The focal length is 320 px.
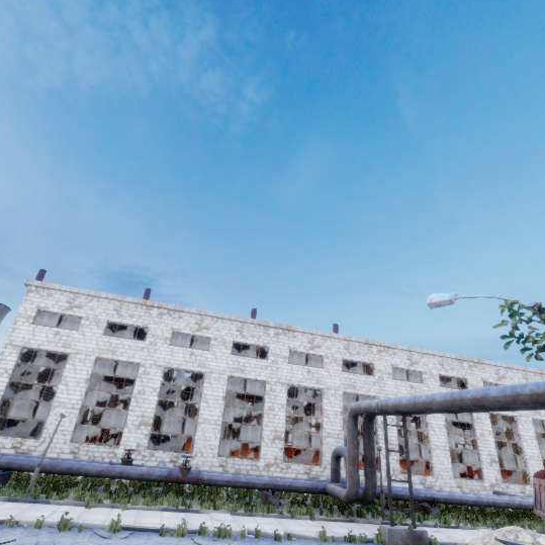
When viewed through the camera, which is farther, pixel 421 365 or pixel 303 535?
pixel 421 365

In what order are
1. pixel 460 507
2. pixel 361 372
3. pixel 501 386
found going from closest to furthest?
pixel 501 386 < pixel 460 507 < pixel 361 372

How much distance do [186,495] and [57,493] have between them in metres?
5.99

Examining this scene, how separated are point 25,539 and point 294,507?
12.1m

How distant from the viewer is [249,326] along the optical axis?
82.0 ft

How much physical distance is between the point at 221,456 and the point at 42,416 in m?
19.0

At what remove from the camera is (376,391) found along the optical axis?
85.0 ft

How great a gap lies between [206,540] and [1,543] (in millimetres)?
5879

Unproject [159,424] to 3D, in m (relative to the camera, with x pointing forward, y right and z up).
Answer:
(36.90, -13.39, -18.01)

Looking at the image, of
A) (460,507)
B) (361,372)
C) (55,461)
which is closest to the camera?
(55,461)

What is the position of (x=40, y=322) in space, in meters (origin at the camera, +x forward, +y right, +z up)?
(23.91, -17.91, -3.97)

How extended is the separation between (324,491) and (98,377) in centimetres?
2856

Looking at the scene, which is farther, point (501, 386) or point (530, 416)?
point (530, 416)

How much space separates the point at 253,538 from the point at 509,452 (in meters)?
46.3

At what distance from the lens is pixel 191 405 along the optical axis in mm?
37852

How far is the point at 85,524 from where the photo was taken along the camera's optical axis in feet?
33.8

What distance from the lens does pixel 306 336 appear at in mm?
26116

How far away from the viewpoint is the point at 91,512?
39.7 ft

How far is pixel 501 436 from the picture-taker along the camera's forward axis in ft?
146

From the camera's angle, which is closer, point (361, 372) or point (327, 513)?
point (327, 513)

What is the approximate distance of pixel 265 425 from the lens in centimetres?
2233

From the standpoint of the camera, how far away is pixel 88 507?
12.5 m

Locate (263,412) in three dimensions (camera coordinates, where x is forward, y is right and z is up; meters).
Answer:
(22.81, -0.73, -10.07)
